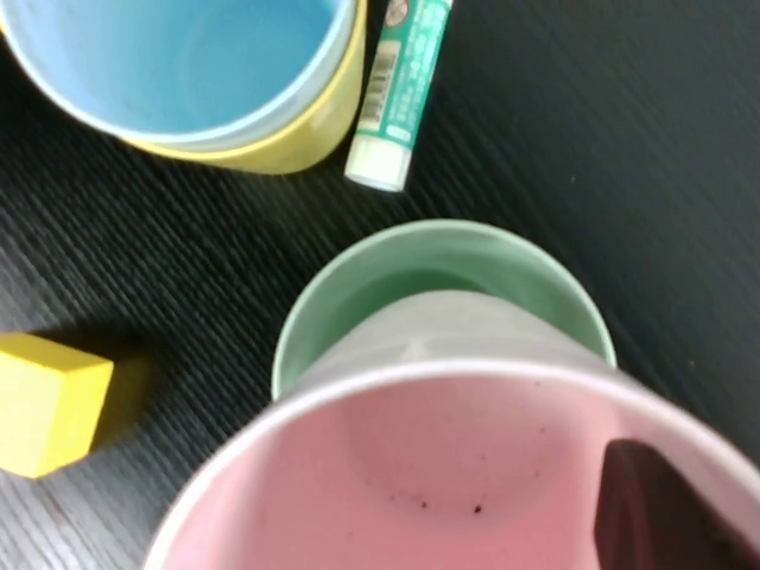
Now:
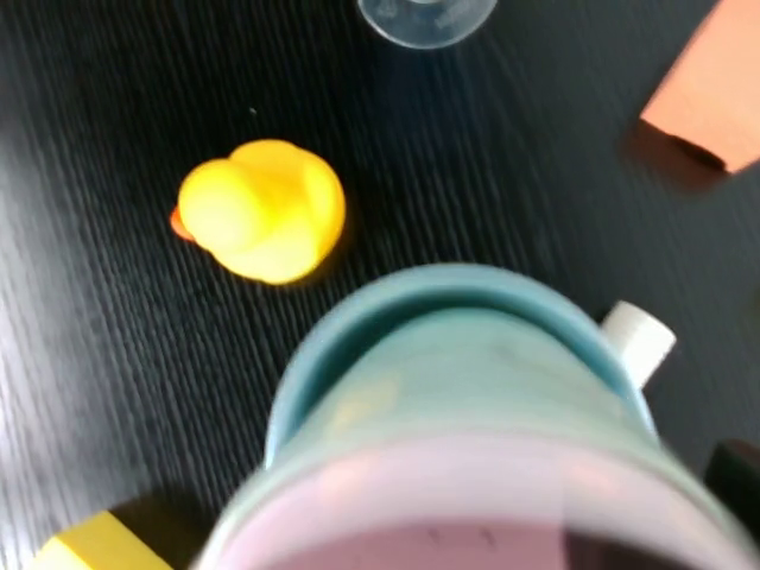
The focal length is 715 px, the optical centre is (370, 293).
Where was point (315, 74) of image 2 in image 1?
out of view
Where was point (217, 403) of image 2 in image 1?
[89, 201]
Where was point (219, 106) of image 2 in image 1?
out of view
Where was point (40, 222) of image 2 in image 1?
out of view
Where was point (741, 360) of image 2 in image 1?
out of view
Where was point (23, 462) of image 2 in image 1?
out of view
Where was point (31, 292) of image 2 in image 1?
out of view
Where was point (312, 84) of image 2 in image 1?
out of view
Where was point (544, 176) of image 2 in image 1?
out of view
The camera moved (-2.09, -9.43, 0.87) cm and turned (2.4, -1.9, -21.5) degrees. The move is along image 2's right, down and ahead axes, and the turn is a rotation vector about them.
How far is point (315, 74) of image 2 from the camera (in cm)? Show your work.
In image 1: out of view, so can't triangulate
Estimated depth ≈ 25.9 cm
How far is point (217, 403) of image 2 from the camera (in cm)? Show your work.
In image 1: (89, 201)
Lens distortion: small
Corrected for the turn = (89, 201) rotated by (-2.4, 1.9, 21.5) degrees = (164, 141)
Parallax in y = 141 - 403 = -262 px
Pixels from centre = 141 - 293 = -152 px
Depth = (focal length × move down - pixels from centre × move ahead) / parallax = (715 × (-9.43) - (-152) × 0.87) / (-262) = (-6742.45 - (-132.24)) / (-262) = -6610.21 / (-262) = 25.2 cm
